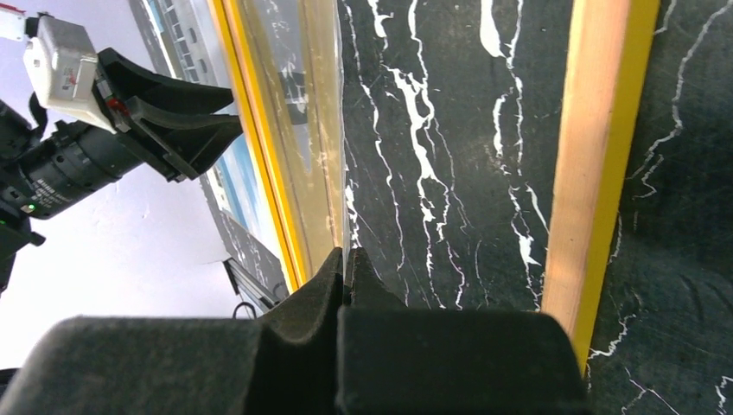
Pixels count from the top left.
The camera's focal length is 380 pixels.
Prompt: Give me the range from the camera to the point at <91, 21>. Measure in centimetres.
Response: It's roughly 68.6 cm from the lens.

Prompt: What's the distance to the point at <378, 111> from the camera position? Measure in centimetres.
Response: That's 22.8 cm.

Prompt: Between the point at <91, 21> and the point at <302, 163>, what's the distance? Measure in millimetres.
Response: About 647 mm, straight-line.

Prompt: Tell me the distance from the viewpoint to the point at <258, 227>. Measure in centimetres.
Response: It's about 53.3 cm away.

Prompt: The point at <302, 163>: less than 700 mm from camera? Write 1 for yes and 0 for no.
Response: 1

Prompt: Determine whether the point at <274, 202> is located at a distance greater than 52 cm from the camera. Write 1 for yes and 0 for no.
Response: 0

